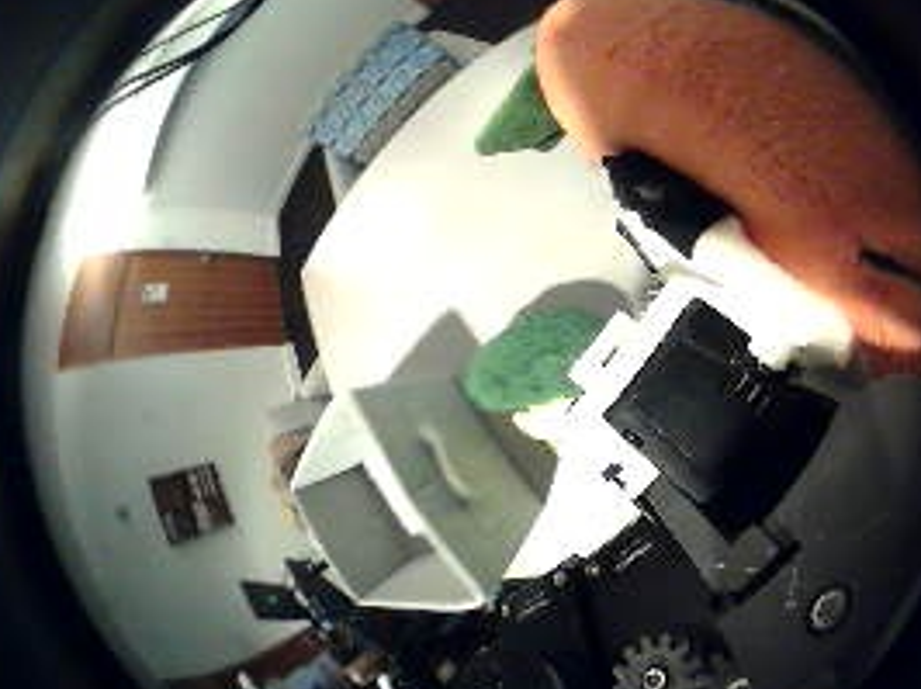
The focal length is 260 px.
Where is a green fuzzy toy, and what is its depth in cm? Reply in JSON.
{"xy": [521, 372], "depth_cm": 21.7}
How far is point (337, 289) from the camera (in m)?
0.498
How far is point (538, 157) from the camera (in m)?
0.273
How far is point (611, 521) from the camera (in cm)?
27.0
